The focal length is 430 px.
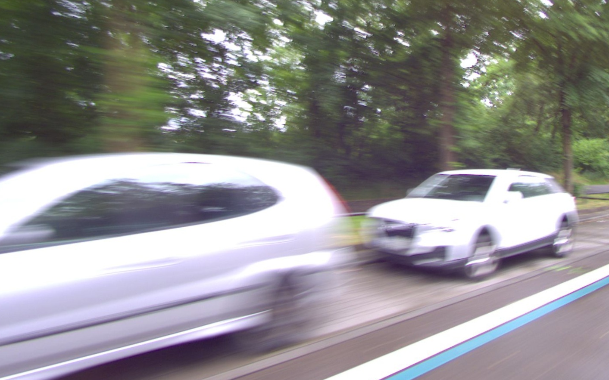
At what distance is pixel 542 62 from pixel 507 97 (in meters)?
10.7

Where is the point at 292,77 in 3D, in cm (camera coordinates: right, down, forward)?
(-57, -520, 2022)

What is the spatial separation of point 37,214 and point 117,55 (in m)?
3.65

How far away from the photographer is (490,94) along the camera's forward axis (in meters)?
51.6

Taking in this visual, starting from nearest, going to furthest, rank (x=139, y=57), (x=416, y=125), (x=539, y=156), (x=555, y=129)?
(x=139, y=57)
(x=416, y=125)
(x=539, y=156)
(x=555, y=129)

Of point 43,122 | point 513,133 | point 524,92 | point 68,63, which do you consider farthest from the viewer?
point 513,133

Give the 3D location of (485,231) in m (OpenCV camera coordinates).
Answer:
(2.65, 0.59, 6.13)

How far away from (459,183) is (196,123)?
929 cm

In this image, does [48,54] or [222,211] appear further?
[48,54]

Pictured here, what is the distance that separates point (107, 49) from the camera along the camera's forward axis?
240 inches

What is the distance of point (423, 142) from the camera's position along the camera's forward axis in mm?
21801

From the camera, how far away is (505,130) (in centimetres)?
2427

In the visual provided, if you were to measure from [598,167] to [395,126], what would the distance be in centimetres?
2005

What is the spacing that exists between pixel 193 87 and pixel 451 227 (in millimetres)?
12062

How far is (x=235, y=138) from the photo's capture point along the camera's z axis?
14052 millimetres

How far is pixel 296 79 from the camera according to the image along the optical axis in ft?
67.9

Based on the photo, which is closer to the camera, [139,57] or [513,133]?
[139,57]

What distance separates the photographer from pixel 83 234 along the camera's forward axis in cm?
412

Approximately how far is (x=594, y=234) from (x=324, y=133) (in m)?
11.2

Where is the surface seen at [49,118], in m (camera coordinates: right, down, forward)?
(-8.34, -2.30, 14.50)

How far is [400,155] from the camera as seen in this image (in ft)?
60.2

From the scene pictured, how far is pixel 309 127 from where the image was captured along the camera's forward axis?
18153mm

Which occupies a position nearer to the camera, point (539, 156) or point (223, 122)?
point (223, 122)
